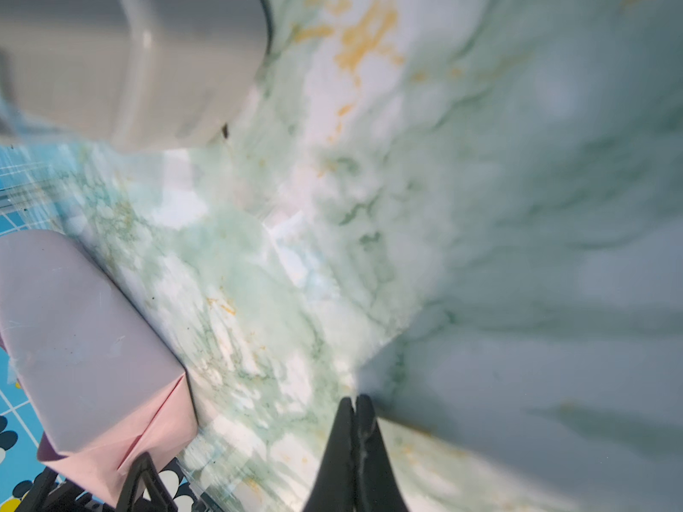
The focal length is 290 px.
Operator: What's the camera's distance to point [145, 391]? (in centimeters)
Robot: Roughly 22.8 cm.
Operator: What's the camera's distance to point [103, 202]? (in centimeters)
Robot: Roughly 19.7 cm.
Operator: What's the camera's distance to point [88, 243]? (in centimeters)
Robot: Roughly 29.0 cm.
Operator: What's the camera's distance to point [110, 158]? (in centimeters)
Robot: Roughly 15.2 cm.
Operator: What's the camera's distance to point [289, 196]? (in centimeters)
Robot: Roughly 7.8 cm.
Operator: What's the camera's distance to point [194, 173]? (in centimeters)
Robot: Roughly 10.5 cm.
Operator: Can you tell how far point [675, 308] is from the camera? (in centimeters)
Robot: Around 3.8 cm.
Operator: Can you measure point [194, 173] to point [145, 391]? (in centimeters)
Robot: Somewhere around 20.1 cm.
